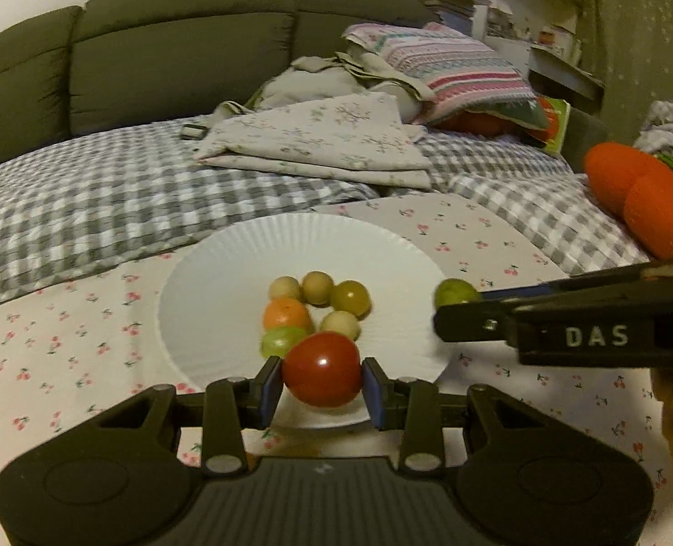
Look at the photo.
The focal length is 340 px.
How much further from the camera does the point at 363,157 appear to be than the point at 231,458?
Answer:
37.2 centimeters
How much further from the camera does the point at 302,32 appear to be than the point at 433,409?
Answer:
64.8 centimeters
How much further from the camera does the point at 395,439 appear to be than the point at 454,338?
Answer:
4.5 centimeters
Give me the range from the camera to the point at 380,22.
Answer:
80.3 centimeters
